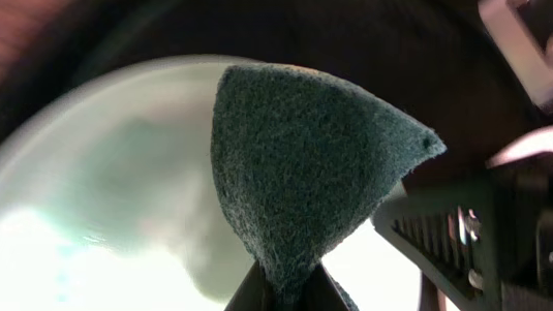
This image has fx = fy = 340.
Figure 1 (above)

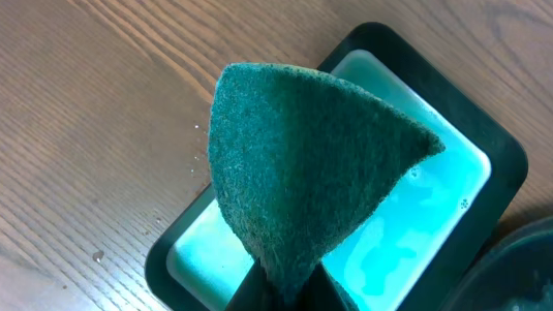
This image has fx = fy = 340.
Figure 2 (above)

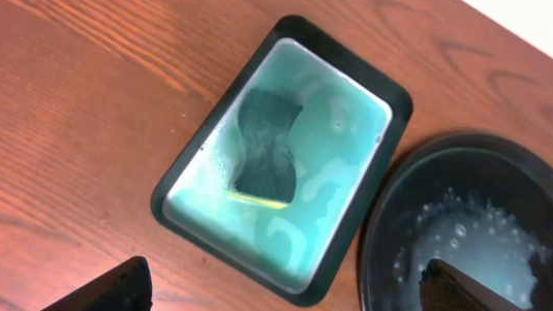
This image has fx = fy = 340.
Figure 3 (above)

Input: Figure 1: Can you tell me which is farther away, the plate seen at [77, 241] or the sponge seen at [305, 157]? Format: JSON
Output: {"result": "plate"}
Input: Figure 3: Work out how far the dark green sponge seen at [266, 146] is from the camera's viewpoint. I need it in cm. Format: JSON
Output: {"result_cm": 34}
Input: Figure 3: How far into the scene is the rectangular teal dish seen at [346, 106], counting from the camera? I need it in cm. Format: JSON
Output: {"result_cm": 40}
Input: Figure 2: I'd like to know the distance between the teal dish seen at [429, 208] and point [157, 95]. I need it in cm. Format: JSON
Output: {"result_cm": 25}
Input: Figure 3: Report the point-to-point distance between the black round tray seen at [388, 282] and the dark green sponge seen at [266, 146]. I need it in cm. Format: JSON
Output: {"result_cm": 20}
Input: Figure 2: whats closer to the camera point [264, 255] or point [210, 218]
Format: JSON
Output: {"result": "point [264, 255]"}
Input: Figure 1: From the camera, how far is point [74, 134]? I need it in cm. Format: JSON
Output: {"result_cm": 13}
